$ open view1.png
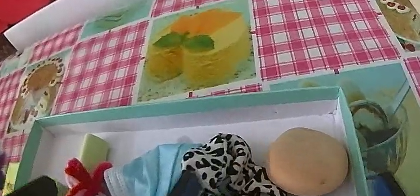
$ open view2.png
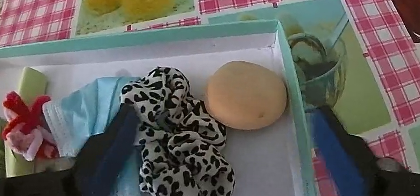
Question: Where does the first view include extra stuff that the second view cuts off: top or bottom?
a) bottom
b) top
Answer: b) top

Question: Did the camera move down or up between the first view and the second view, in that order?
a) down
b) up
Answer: a) down

